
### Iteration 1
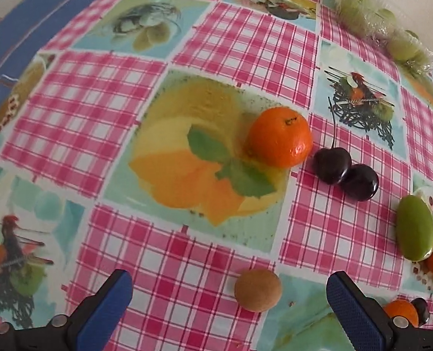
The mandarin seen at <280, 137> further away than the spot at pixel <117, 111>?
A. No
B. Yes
A
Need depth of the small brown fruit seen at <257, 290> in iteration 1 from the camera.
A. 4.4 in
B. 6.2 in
A

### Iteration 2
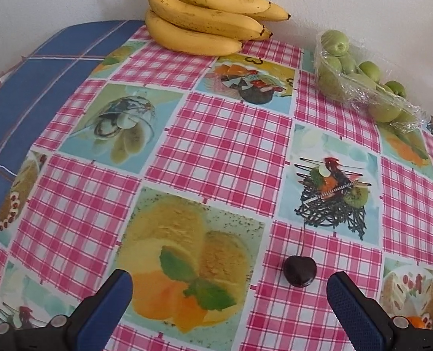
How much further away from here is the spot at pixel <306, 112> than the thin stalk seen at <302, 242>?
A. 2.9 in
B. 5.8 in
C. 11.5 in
A
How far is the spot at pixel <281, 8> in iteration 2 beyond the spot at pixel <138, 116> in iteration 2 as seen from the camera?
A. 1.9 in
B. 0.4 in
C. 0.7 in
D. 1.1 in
A
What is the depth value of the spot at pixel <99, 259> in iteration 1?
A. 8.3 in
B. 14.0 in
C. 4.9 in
C
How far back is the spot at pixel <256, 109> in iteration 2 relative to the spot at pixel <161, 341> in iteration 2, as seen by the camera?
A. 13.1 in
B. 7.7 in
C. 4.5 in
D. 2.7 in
C
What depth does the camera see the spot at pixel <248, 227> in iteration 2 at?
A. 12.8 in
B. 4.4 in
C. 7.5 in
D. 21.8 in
C
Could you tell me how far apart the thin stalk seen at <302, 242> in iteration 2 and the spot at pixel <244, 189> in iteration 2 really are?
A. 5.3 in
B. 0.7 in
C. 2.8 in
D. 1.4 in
C
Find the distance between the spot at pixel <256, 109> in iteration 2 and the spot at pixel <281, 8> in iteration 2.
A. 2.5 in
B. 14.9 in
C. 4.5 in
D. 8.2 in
D
